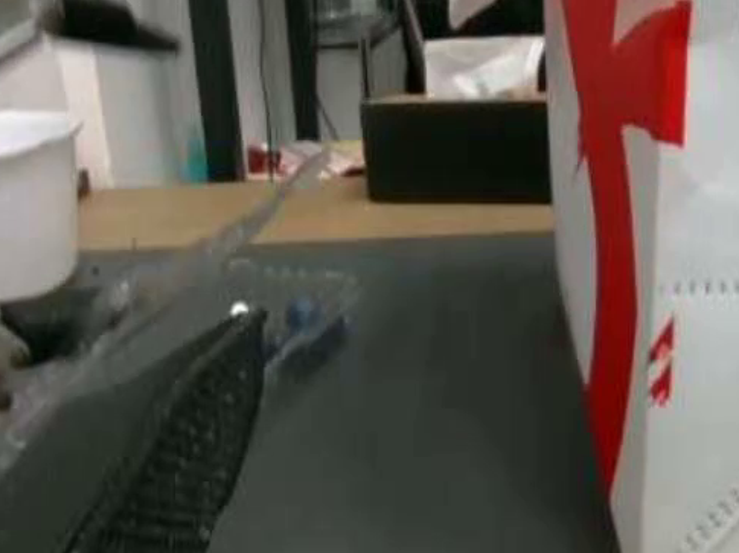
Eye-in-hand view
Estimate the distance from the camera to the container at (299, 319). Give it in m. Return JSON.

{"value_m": 0.505}

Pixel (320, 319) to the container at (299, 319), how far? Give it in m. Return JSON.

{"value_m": 0.014}

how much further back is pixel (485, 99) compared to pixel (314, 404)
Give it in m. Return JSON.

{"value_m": 0.288}

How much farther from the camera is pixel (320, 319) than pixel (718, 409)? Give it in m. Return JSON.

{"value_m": 0.301}

